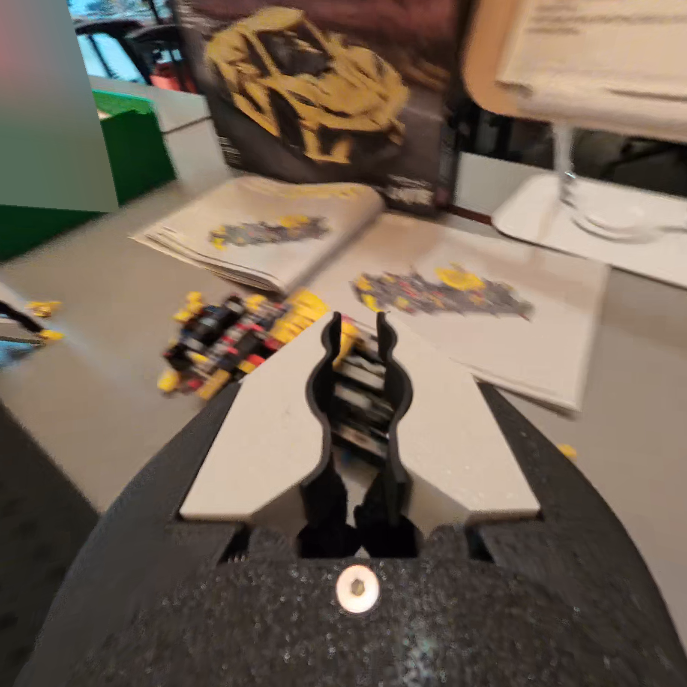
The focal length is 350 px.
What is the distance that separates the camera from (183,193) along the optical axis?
545 mm

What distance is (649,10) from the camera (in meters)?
0.235

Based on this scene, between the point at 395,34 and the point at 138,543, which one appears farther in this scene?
the point at 395,34

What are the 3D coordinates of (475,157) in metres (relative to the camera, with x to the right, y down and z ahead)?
(0.208, -0.286, 0.530)

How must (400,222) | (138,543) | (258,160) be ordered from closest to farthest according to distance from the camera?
(138,543)
(400,222)
(258,160)

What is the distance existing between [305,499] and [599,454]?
23.2cm

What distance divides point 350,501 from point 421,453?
162 mm

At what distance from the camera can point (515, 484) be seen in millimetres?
66

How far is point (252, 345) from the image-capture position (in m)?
0.259

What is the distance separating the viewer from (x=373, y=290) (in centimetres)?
34.2

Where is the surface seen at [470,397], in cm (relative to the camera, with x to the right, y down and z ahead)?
(3.4, 1.4, 8.8)

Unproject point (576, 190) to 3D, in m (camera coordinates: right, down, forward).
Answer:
(0.295, -0.191, 0.422)

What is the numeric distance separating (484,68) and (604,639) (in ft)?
1.338

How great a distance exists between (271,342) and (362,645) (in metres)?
0.195

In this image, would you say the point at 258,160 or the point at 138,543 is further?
the point at 258,160

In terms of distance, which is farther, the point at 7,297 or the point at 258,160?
the point at 258,160

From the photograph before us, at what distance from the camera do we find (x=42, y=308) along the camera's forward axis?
37.4cm

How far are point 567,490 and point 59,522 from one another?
0.268 meters

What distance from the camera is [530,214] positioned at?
15.90 inches

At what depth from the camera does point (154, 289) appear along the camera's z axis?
15.33 inches

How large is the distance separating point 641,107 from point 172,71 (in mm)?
3950

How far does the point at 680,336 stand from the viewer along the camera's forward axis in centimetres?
26.7

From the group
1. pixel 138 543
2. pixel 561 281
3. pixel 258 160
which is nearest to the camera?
pixel 138 543
